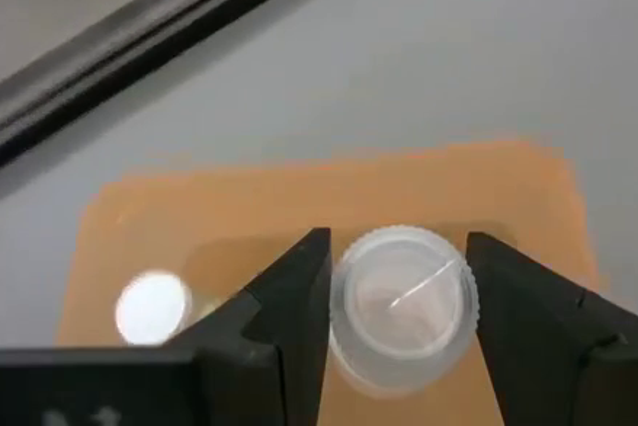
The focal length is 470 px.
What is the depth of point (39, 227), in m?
0.262
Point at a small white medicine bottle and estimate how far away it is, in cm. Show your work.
Position in the image: (398, 314)
Endpoints: (404, 226), (404, 393)
Size in pixels = 393 - 226 = 167 px
Actual size: about 3.5 cm
Depth = focal length * actual size / size in pixels = 470 * 3.5 / 167 = 9.9 cm
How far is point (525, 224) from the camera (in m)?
0.228
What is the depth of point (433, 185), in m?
0.242
